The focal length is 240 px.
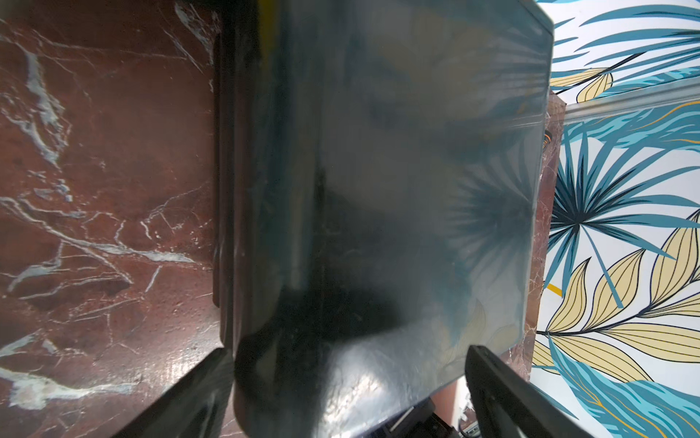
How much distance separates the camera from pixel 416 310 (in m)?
0.118

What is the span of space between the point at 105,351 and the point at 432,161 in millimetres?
273

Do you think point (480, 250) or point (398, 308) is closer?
point (398, 308)

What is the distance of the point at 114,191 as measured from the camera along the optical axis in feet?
0.611

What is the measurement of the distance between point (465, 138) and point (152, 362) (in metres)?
0.288

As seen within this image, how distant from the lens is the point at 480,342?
5.77 inches

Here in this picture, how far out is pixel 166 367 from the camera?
8.41 inches

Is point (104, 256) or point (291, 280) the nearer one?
point (291, 280)

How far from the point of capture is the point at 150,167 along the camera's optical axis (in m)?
0.197

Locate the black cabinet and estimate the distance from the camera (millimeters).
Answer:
(378, 189), 105 millimeters

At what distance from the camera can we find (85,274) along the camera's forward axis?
0.595 feet

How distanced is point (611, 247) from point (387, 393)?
788mm

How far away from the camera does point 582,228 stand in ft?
2.099

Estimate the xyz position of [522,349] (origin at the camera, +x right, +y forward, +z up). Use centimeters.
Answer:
(44.8, 62.9, -31.5)

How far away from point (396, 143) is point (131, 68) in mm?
215

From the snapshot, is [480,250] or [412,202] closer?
[412,202]

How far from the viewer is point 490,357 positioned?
0.084 m

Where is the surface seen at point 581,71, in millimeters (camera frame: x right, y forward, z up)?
(494, 517, 291)
